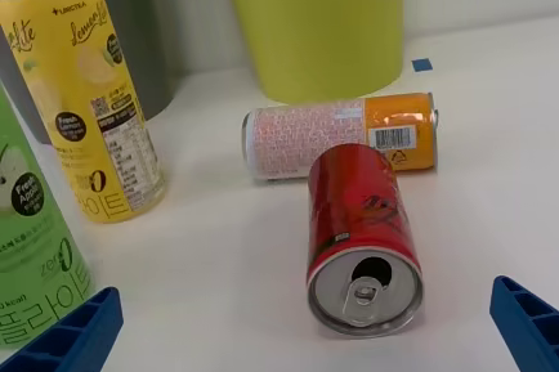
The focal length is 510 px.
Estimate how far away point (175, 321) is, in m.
0.266
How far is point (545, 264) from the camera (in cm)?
25.8
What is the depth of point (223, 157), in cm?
43.1
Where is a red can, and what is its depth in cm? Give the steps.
Location: (363, 261)
Edge pixels: (311, 240), (411, 240)
Size in the image = 411 - 311 = 100 px
Actual size ~ 4.6 cm
Distance = focal length * actual size / size in the image = 510 * 4.6 / 100 = 23.5 cm
